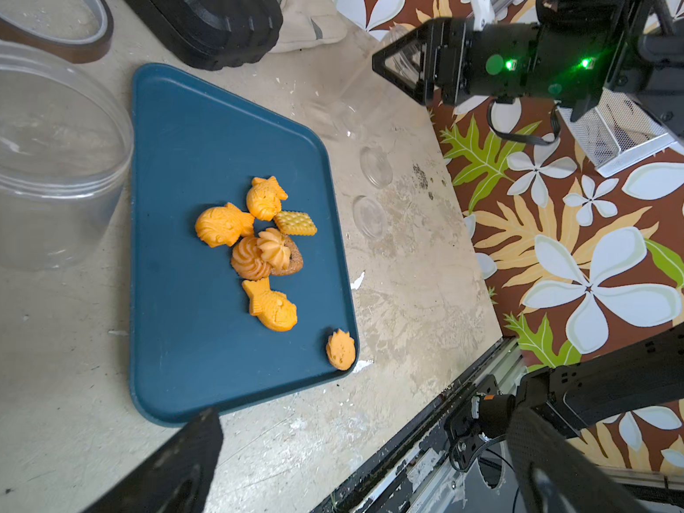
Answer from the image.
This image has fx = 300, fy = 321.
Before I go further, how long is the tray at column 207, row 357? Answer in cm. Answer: ~30.8 cm
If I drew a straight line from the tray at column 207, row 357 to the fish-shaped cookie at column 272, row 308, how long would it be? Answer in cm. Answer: ~6.5 cm
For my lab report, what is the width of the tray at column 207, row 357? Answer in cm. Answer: ~22.0 cm
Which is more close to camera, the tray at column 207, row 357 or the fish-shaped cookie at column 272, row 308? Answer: the tray
